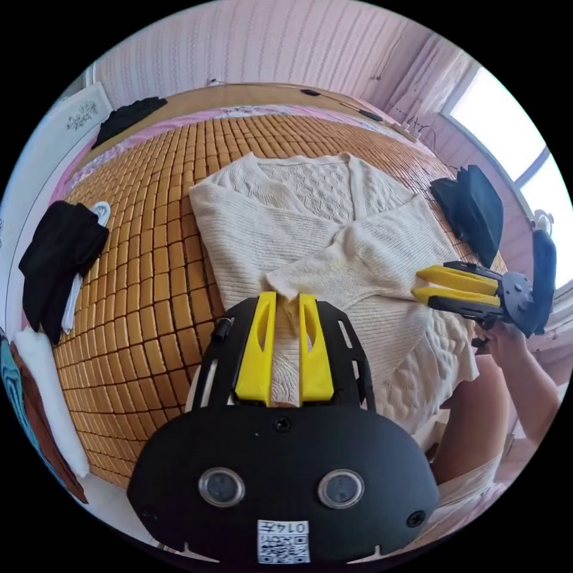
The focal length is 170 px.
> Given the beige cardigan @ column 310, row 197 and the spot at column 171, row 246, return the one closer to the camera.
The spot at column 171, row 246.
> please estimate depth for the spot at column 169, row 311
~16.2 centimetres.
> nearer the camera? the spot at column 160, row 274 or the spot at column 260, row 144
The spot at column 160, row 274.
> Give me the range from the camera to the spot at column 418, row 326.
~19.0 centimetres.
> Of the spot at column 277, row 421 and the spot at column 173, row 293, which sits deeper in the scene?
The spot at column 173, row 293.
